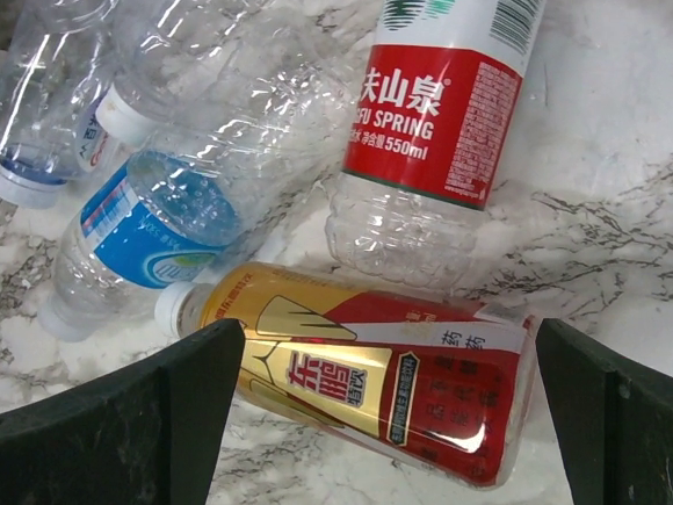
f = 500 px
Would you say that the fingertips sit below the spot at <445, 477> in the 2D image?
no
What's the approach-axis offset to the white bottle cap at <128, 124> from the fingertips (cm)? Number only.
13.7
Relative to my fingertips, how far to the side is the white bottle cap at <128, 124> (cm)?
left by 13.4
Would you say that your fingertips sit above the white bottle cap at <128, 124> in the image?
no
